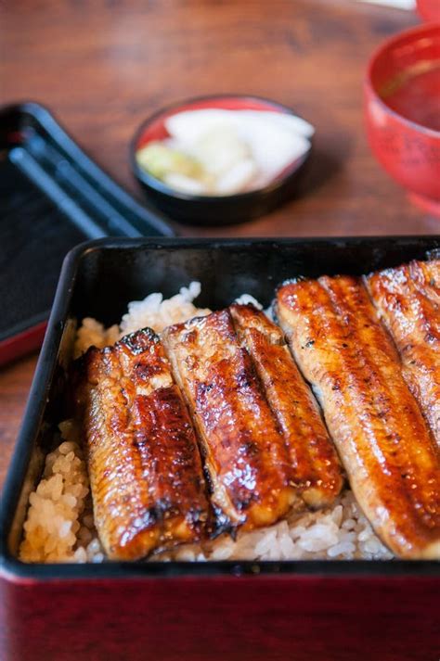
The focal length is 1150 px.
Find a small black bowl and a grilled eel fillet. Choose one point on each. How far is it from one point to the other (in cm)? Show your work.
Small black bowl: pixel (213, 204), depth: about 59.3 cm
Grilled eel fillet: pixel (140, 451), depth: about 43.0 cm
Difference in the image plane: about 11.3 cm
Depth difference = 59.3 - 43.0 = 16.3 cm
Distance = sqrt(difference in the image plane^2 + depth difference^2) = sqrt(11.3^2 + 16.3^2) = 19.8 cm
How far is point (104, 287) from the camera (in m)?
0.497
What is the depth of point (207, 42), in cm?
78.4
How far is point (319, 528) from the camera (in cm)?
42.7
